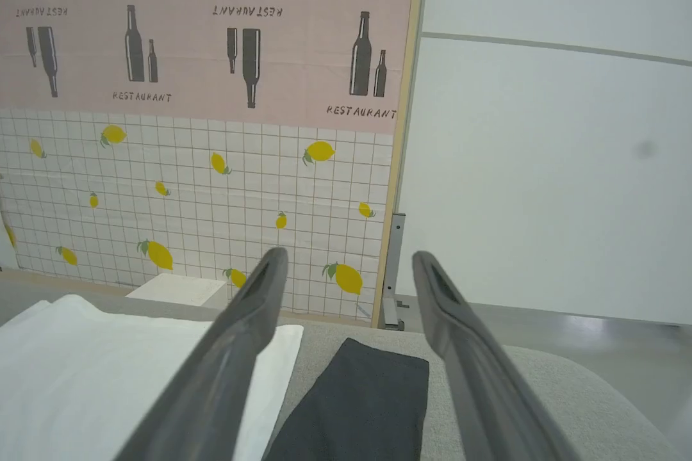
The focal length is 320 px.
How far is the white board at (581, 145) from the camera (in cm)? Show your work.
Physical size ≈ 82.4 cm
Edges: (563, 311), (592, 54)
Size in the image = √((592 − 563)² + (311 − 54)²) = 259 px
Distance from the camera = focal length × physical size / size in the image = 320 × 82.4 / 259 = 101.8 cm
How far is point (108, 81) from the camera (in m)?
0.852
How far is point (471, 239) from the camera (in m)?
1.054
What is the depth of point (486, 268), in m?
1.076
